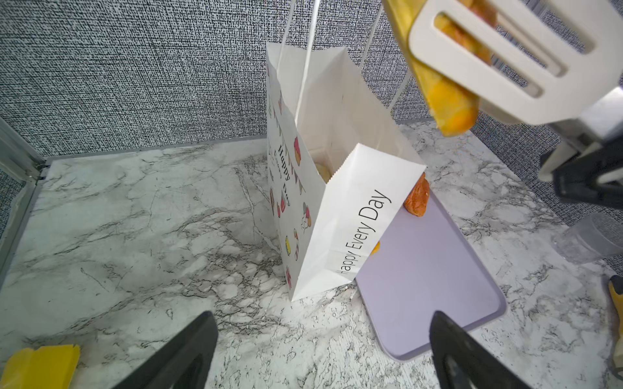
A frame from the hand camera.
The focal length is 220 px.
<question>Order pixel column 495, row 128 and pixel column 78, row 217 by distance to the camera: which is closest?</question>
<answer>pixel column 78, row 217</answer>
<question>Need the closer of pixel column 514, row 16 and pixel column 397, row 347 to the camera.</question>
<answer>pixel column 514, row 16</answer>
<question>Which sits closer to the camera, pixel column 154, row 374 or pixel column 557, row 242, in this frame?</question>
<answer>pixel column 154, row 374</answer>
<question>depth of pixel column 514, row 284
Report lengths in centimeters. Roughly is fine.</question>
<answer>44</answer>
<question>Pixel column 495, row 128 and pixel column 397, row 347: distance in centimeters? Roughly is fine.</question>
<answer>75</answer>
